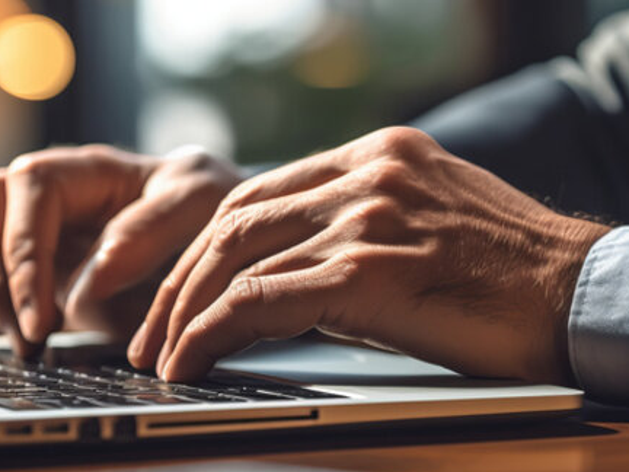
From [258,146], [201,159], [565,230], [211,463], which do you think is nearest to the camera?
[211,463]

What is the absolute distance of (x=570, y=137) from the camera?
4.02ft

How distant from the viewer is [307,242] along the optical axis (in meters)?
0.65

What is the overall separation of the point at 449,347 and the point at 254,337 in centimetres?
9

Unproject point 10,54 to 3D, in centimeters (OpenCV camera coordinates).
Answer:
(-129, -77, 562)

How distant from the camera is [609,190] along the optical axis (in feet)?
4.15

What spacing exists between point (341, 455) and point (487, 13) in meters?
3.85

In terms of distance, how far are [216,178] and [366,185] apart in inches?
6.6

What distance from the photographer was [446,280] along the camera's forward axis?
0.63 meters

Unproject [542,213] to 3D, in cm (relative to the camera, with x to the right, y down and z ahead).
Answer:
(12, -1, 67)

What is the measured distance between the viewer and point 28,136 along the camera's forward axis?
575 centimetres

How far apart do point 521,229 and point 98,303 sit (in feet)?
0.95

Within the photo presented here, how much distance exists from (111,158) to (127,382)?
0.30 metres

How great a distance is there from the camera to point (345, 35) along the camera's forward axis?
4.61 meters

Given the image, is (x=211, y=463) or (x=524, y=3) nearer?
(x=211, y=463)

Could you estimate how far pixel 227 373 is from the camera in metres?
0.67

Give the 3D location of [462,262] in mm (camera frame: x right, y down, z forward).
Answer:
(72, 13, 634)

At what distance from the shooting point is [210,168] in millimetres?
827

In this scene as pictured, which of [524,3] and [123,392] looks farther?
[524,3]

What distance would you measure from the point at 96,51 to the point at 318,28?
131 centimetres

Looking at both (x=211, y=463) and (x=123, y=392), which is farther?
(x=123, y=392)

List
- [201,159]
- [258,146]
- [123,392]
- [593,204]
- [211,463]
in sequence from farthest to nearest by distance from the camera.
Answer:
[258,146] > [593,204] > [201,159] > [123,392] > [211,463]

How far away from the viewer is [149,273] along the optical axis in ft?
2.63
